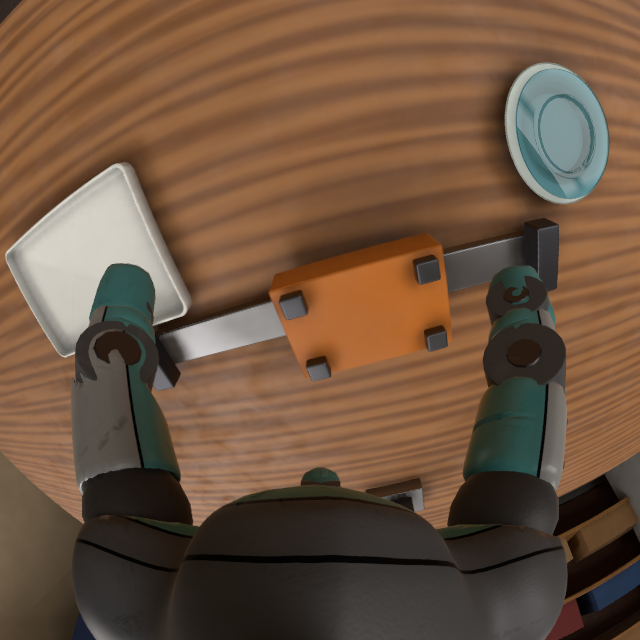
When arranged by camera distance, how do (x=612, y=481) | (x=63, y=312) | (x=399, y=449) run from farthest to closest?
(x=612, y=481)
(x=399, y=449)
(x=63, y=312)

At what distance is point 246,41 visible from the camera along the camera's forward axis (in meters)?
0.159

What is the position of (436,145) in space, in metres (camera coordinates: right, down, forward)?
(0.087, -0.130, 0.199)

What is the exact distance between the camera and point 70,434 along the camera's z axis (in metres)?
0.384

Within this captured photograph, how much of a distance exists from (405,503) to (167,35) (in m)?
0.595

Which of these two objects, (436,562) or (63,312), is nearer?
(436,562)

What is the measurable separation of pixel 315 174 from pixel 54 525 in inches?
158.25

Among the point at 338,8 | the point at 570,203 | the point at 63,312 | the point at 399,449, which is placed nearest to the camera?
the point at 338,8

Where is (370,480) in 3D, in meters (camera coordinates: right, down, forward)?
(0.072, 0.230, 0.410)

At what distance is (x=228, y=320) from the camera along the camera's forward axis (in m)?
0.261

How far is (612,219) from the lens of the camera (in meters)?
0.215

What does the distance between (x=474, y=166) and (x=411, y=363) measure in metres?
0.190

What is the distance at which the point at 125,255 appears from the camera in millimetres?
238

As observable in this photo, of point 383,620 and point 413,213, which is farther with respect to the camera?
point 413,213

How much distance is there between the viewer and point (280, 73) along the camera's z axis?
0.174 meters

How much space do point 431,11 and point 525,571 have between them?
0.293m

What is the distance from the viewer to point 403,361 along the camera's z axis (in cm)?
29.9

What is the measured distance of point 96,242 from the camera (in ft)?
0.754

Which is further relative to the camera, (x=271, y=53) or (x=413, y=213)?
(x=413, y=213)

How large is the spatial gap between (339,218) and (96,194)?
20.9 centimetres

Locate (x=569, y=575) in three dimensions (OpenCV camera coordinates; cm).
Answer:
(233.3, 238.9, 157.9)

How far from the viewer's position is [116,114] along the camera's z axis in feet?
0.585
